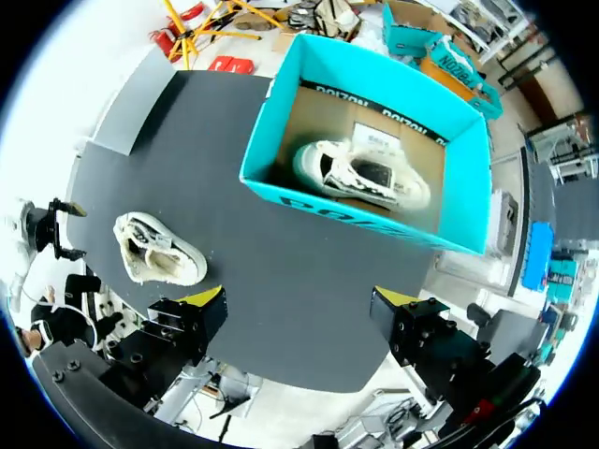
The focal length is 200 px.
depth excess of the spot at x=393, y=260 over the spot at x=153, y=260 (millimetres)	73
